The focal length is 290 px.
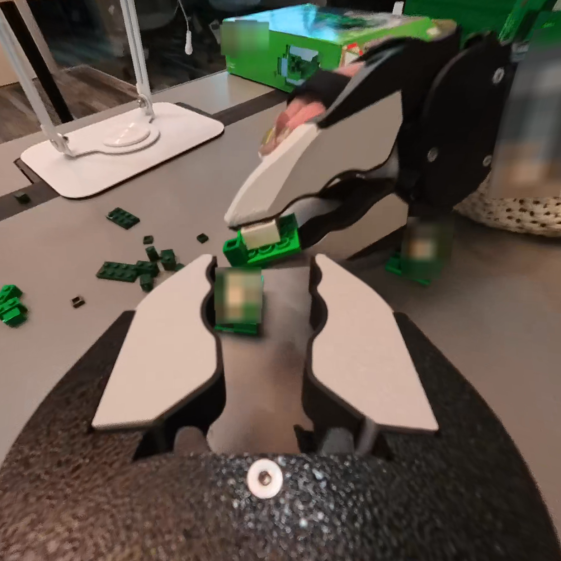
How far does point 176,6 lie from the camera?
7.351 feet

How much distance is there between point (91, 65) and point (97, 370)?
401.7 cm

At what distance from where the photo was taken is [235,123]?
40.8cm

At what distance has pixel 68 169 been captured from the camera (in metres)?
0.320

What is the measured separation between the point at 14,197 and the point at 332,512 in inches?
15.92

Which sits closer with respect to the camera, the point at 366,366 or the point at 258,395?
the point at 366,366

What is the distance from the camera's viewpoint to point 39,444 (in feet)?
0.179

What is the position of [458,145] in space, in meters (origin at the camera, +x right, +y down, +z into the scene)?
(0.088, -0.068, 0.151)

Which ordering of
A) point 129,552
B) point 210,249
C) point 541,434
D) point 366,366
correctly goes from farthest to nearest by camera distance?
point 210,249
point 541,434
point 366,366
point 129,552

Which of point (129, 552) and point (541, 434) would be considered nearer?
point (129, 552)

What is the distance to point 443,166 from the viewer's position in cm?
15.3

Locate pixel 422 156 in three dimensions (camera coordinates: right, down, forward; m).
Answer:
(0.068, -0.061, 0.146)

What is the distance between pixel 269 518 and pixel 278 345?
0.147 metres

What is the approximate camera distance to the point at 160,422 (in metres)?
0.061

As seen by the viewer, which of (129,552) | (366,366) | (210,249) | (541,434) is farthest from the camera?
(210,249)

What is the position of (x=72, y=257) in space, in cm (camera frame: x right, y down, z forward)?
(-18.1, -2.0, 23.7)

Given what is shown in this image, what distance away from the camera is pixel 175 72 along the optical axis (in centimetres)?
251.4

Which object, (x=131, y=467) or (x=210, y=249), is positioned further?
(x=210, y=249)

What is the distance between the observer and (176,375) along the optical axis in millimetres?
70

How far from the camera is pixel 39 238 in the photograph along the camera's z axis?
0.822 ft

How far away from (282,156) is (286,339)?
117mm

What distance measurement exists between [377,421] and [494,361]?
0.168 meters
